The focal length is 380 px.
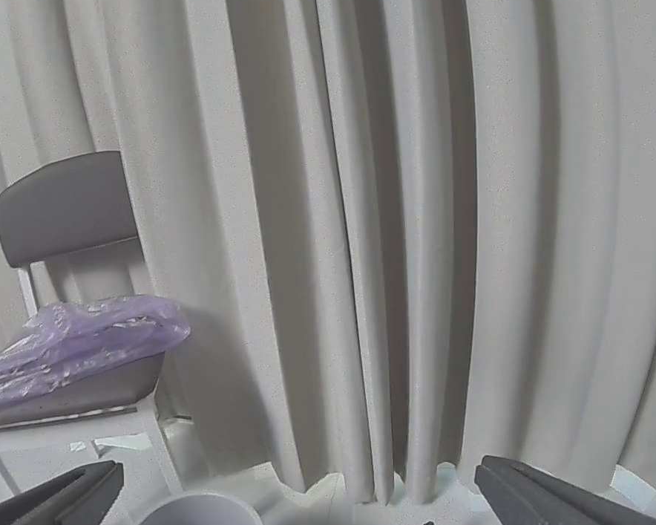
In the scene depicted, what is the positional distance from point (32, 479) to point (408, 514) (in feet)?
3.369

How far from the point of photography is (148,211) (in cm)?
63.4

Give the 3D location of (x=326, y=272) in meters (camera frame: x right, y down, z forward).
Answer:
(-0.002, 0.016, 0.581)

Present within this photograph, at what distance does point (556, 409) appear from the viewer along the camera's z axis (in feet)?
2.165

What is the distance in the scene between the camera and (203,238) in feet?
2.238

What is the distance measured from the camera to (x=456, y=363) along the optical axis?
68.4 cm

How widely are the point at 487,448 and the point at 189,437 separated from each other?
80.1 centimetres

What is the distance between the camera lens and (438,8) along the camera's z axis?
466mm

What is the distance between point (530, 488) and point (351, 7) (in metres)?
0.552

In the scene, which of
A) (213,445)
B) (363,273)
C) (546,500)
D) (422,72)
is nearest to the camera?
(546,500)

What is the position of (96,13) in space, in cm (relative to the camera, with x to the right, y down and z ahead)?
(-49.9, -55.8, 66.8)

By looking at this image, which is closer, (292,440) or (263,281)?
(263,281)

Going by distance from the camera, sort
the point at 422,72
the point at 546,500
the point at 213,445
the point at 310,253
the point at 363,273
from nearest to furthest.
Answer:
the point at 546,500, the point at 422,72, the point at 363,273, the point at 310,253, the point at 213,445

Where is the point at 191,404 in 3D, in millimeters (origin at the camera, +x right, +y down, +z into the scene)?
(-293, 307, 765)

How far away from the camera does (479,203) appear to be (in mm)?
564

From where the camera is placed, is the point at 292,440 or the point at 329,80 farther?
the point at 292,440

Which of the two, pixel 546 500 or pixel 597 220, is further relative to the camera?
pixel 597 220

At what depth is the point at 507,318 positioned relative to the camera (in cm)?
59.6

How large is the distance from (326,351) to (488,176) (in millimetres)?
424

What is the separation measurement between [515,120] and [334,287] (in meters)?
0.358

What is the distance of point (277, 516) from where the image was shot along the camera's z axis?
0.742 meters

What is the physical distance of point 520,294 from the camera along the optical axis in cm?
57.4

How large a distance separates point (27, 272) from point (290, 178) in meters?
0.694
